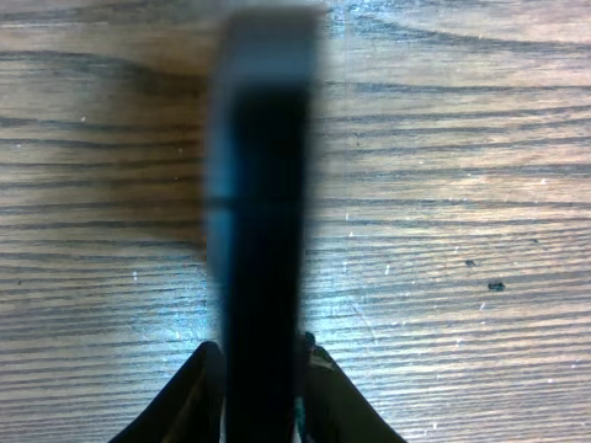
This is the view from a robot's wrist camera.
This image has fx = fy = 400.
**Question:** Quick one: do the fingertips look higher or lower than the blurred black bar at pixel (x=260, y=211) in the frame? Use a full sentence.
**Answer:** In the frame, the fingertips appear lower than the blurred black bar at pixel (x=260, y=211).

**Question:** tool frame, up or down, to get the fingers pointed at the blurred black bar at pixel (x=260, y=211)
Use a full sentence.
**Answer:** In the gripper's frame, pointing straight at the blurred black bar at pixel (x=260, y=211) requires the gripper to move up.

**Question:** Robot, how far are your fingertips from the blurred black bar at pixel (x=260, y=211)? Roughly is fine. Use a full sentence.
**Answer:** The blurred black bar at pixel (x=260, y=211) sits 4cm from the gripper's fingertips.

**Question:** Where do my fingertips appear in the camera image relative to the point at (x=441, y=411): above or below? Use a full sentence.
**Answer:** The fingertips appear above the point at (x=441, y=411) in the camera image.

